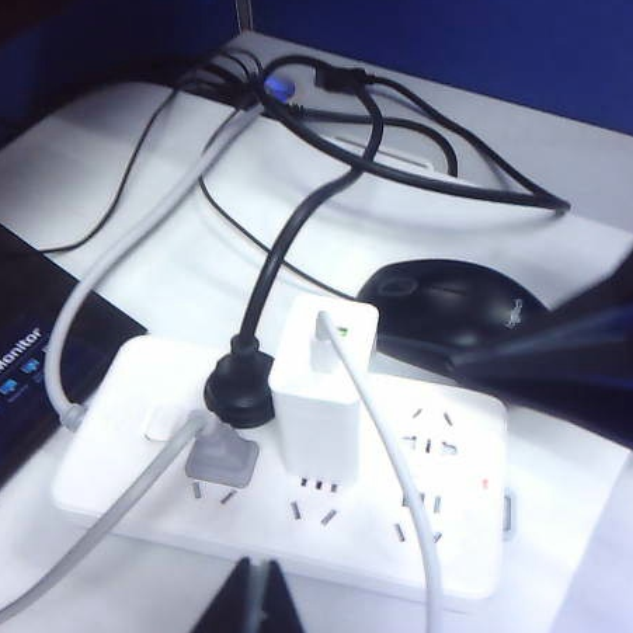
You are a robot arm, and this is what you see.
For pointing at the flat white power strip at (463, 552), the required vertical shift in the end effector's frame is down.
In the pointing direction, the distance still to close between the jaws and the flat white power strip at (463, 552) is 105 millimetres.
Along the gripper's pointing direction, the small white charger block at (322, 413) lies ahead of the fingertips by 107 millimetres.
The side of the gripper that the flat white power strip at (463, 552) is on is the right.
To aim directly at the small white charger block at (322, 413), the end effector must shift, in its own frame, down.
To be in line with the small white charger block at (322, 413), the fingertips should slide 9 millimetres to the right.
